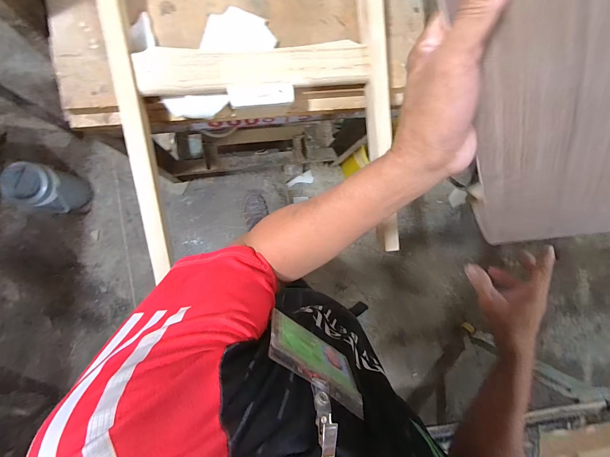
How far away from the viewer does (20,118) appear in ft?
4.059

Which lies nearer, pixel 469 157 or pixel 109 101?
pixel 469 157

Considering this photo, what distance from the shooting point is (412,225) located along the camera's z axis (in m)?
1.605

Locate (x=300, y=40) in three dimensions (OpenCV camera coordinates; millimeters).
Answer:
(-10, -397, 624)

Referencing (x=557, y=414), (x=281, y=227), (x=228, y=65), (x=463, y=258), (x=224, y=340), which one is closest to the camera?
(x=224, y=340)

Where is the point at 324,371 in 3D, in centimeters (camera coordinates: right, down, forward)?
(1.7, 13.0, 26.8)

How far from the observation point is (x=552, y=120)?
0.762 feet

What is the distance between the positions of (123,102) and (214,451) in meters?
0.551

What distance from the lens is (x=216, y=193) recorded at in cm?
146.0

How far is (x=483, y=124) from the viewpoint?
0.810ft

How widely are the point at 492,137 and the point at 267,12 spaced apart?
56.7cm

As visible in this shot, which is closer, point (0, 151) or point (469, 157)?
point (469, 157)

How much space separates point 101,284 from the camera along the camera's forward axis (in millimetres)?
1432

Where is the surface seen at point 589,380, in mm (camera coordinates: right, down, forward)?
(1652, 884, 1718)

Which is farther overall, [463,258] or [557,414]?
[463,258]

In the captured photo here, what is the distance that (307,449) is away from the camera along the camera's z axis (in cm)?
20.1

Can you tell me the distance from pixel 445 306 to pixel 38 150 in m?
2.103

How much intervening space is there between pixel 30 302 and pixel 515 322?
193.9 centimetres

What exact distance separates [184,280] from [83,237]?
139.5 cm

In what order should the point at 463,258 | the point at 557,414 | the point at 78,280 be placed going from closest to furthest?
the point at 557,414 → the point at 78,280 → the point at 463,258

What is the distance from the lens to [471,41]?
7.24 inches

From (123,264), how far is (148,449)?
147.7cm

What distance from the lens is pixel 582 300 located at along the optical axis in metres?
1.786
